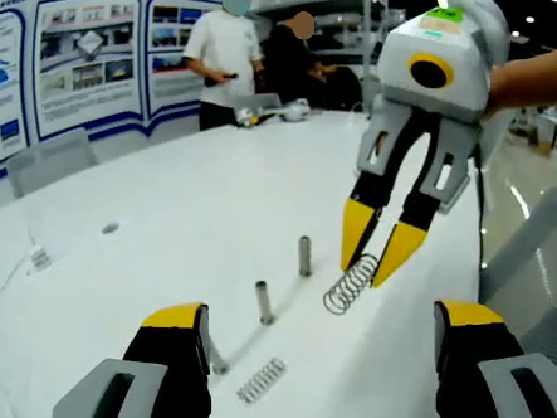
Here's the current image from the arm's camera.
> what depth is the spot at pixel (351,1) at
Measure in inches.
72.3 in
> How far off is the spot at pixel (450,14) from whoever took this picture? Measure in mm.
102 mm
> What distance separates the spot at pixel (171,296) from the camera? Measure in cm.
31.7 cm
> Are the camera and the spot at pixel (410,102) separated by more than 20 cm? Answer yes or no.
No
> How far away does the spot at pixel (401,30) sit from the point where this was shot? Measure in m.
0.112 m
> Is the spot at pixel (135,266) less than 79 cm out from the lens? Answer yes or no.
Yes
